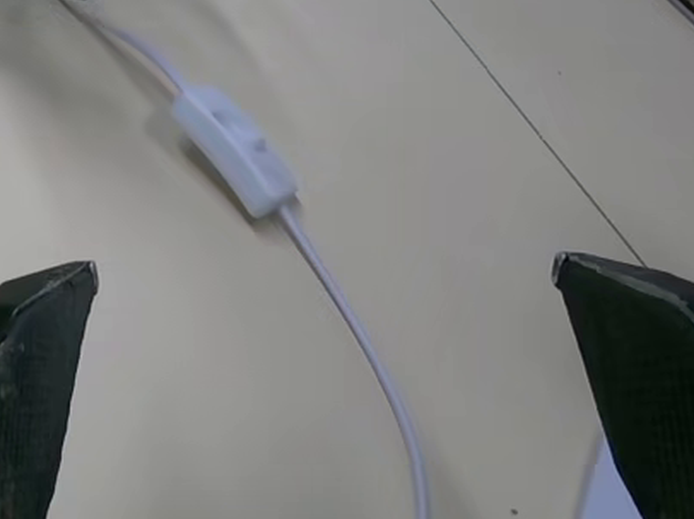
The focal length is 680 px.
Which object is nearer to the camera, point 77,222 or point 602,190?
point 77,222

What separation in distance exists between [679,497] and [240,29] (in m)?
0.29

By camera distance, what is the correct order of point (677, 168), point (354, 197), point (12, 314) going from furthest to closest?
point (677, 168) → point (354, 197) → point (12, 314)

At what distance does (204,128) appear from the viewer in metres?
0.27

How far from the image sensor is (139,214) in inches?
10.01

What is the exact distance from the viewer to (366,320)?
25.9 cm

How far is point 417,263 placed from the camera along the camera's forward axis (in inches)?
10.99

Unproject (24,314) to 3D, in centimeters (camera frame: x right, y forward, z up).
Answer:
(-3.6, 7.3, -0.6)

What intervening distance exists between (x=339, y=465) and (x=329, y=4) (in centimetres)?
23.8

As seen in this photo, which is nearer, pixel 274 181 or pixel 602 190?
pixel 274 181

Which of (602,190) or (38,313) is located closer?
(38,313)

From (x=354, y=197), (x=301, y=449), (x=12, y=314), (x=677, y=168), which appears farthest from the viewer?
(x=677, y=168)

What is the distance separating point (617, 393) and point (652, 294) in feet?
0.05

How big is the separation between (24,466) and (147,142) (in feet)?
0.72

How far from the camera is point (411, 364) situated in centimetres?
25.5

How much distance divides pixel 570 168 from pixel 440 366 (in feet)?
0.45

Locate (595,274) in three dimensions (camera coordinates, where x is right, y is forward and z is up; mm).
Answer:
(34, 98, -2)

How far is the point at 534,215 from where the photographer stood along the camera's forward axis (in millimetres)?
313

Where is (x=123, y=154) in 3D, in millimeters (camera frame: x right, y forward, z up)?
(-91, 266, 43)

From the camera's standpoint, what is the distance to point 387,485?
229 mm

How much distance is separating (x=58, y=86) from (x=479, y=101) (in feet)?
0.66

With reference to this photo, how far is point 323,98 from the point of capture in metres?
0.31

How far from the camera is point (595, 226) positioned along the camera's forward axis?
1.053ft
